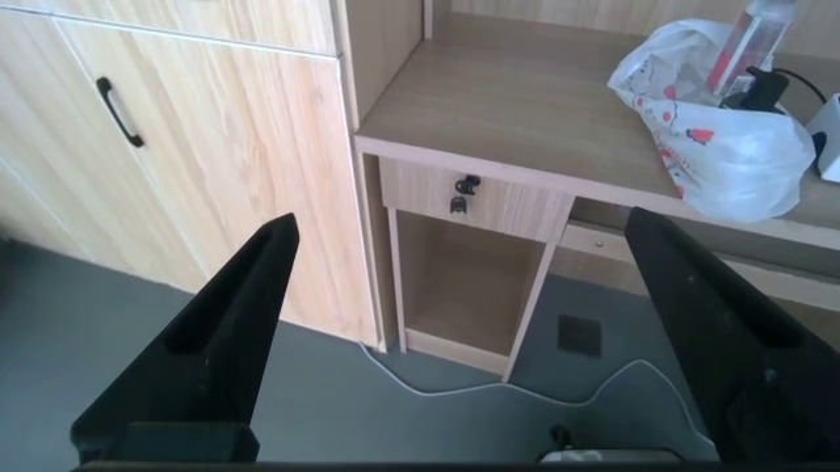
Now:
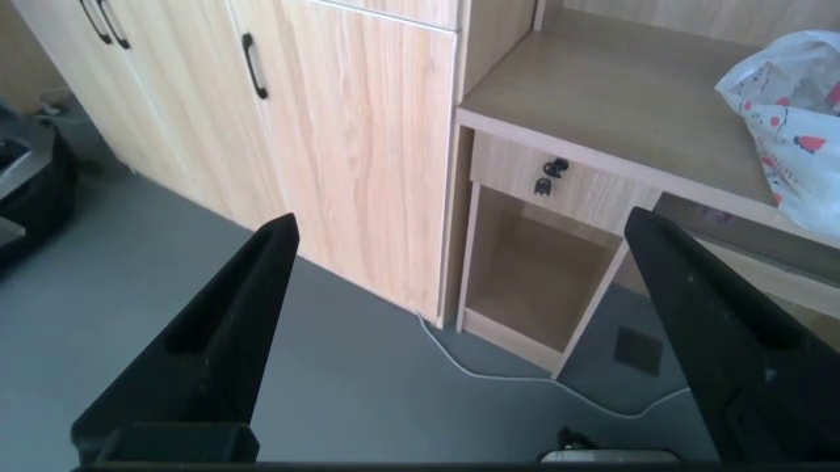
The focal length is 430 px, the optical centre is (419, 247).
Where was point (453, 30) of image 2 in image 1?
[334, 56]
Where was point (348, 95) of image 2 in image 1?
[234, 133]
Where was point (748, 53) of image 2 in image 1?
[632, 44]
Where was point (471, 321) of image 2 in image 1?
[414, 340]
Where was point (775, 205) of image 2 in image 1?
[679, 196]
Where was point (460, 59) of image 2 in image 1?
[347, 85]
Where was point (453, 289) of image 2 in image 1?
[389, 312]
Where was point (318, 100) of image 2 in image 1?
[202, 142]
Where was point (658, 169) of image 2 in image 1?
[567, 175]
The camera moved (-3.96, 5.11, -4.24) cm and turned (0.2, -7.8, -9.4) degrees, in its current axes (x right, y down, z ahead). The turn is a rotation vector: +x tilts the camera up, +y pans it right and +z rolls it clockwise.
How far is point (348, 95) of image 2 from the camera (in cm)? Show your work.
Match in image 1: (234, 133)
Lens distortion: small
Corrected for the turn = (234, 133) rotated by (-0.2, 7.8, 9.4) degrees = (319, 117)
Disparity in x = 319 - 348 = -29 px
Pixels from centre = 319 - 419 = -100 px
Depth = (focal length × move right - pixels from centre × move ahead) / disparity = (430 × (-3.96) - (-100) × (-4.24)) / (-29) = (-1702.8 - 424) / (-29) = -2126.8 / (-29) = 73.3 cm
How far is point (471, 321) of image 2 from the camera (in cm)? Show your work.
Match in image 1: (414, 340)
Lens distortion: small
Corrected for the turn = (414, 340) rotated by (-0.2, 7.8, 9.4) degrees = (457, 345)
Disparity in y = 345 - 321 = 24 px
Pixels from centre = 345 - 247 = 98 px
Depth = (focal length × move down - pixels from centre × move ahead) / disparity = (430 × 5.11 - 98 × (-4.24)) / 24 = (2197.3 - (-415.52)) / 24 = 2612.82 / 24 = 108.9 cm
